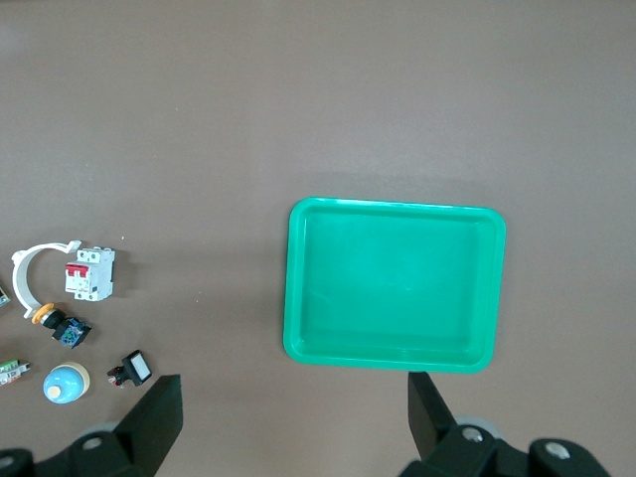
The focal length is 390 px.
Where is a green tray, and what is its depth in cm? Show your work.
Location: (394, 282)
Opposite edges: (287, 279), (499, 292)
Size in pixels = sqrt((499 - 287)**2 + (292 - 279)**2) = 212 px
True size ~ 33.0 cm
Distance = focal length * true size / size in pixels = 390 * 33.0 / 212 = 60.7 cm
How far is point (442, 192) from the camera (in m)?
0.605
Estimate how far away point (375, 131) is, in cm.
59.9
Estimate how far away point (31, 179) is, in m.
0.616
